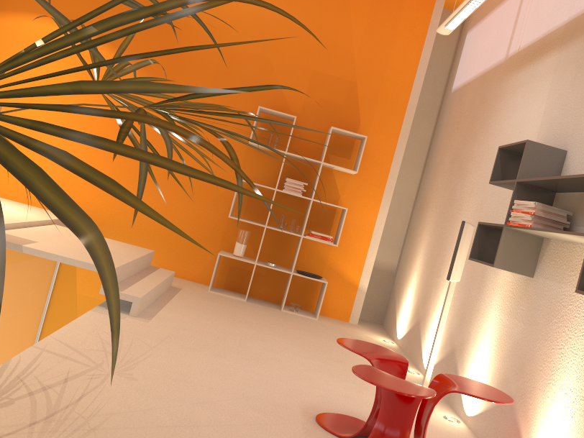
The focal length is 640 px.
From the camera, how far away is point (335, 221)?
23.2 feet

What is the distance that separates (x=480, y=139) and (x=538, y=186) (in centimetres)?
193

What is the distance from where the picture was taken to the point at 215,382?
12.2 feet

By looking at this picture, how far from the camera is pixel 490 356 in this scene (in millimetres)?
4116

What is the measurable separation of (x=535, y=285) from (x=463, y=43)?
13.7 feet

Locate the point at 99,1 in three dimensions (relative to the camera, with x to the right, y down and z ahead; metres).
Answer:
(-2.08, -2.36, 6.92)

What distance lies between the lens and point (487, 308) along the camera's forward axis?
14.3 feet

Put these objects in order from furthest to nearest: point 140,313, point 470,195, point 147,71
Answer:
point 147,71 > point 470,195 > point 140,313

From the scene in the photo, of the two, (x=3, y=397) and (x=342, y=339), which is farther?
(x=342, y=339)

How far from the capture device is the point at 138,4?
5.69 ft

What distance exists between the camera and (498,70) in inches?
219

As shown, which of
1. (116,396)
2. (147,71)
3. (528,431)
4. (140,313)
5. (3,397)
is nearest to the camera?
(3,397)

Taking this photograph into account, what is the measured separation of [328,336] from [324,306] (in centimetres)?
114

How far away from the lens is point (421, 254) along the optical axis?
6507 mm

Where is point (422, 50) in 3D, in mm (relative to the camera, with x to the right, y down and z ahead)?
(1460, -1882, 7046)

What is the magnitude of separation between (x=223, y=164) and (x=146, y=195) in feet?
2.97

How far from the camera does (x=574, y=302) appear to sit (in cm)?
323

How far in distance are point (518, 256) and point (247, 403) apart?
1794 mm

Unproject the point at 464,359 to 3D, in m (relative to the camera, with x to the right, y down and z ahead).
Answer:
(1.24, 1.01, 4.55)

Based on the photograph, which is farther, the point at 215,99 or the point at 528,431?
the point at 215,99

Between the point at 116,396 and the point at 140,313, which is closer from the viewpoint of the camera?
the point at 116,396

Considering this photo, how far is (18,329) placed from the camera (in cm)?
632

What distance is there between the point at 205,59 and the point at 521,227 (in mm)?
4497
